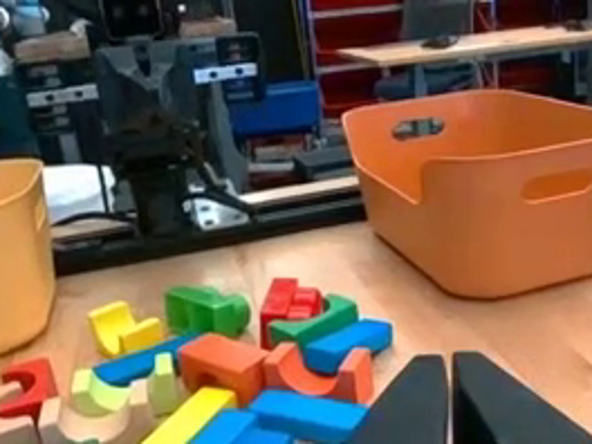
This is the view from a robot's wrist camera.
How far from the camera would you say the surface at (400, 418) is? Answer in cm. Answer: 8.0 centimeters
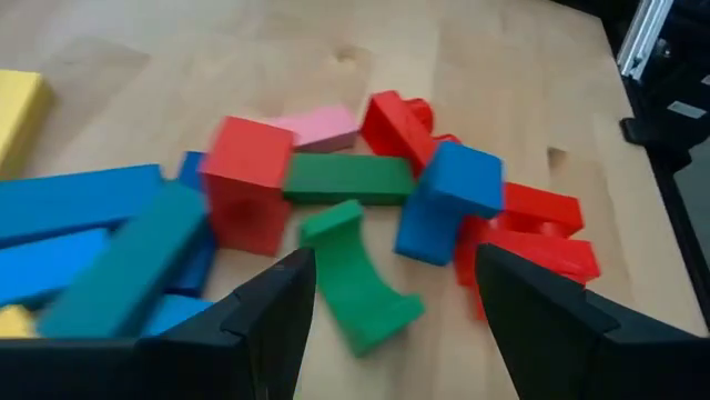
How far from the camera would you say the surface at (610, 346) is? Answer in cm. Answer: 5.6 centimeters
